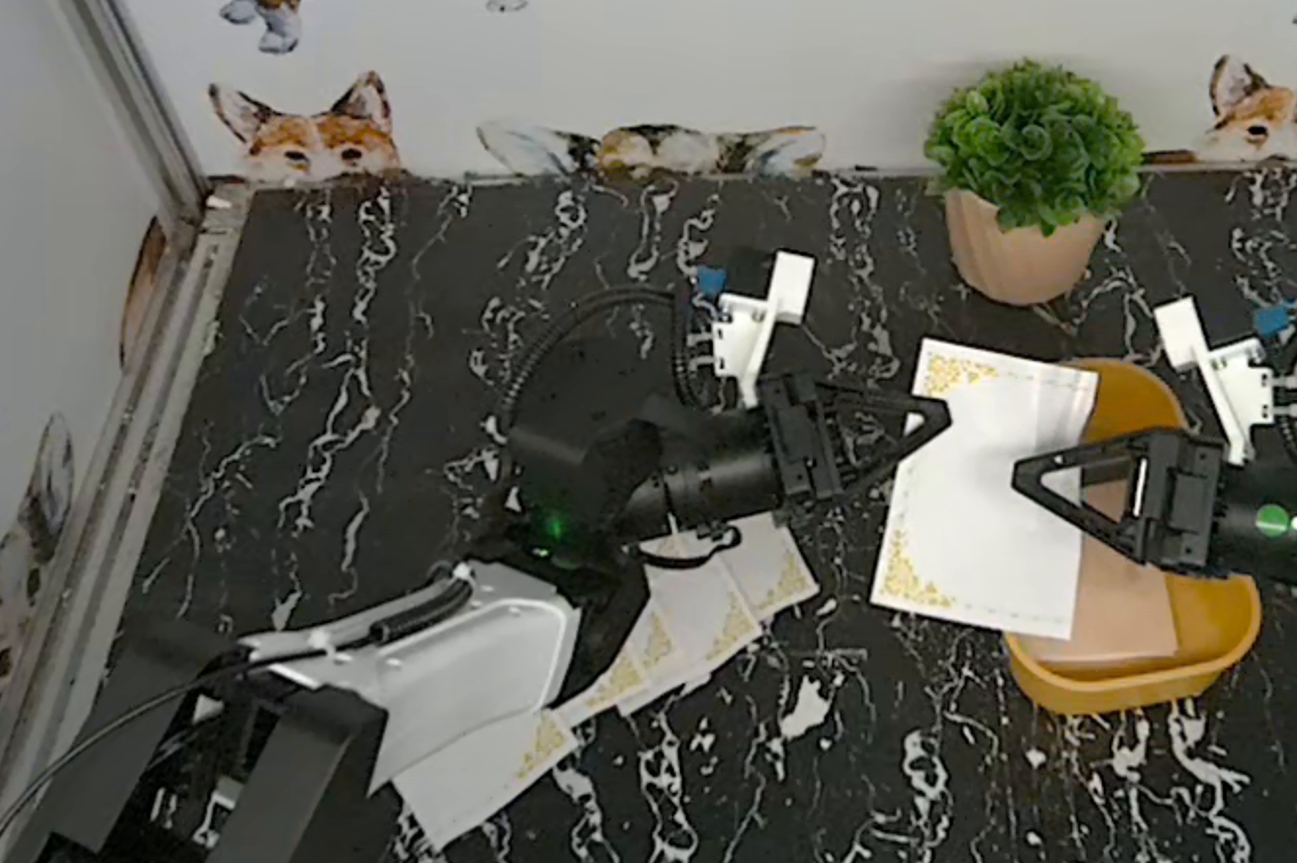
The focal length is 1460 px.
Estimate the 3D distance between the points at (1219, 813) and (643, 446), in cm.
45.5
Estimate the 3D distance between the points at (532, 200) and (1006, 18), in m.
0.425
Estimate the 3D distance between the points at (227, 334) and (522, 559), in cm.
56.0
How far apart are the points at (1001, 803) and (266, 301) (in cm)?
68.8
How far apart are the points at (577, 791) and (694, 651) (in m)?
0.112
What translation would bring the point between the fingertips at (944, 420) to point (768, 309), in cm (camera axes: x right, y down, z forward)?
-9.4, -6.0, -0.9
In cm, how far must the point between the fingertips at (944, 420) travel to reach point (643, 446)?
17.5
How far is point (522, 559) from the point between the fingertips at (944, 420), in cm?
23.5
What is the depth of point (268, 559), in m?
1.012
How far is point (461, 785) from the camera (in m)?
0.899
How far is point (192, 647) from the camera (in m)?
0.502
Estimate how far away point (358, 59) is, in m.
1.169
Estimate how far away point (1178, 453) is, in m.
0.709
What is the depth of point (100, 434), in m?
1.133
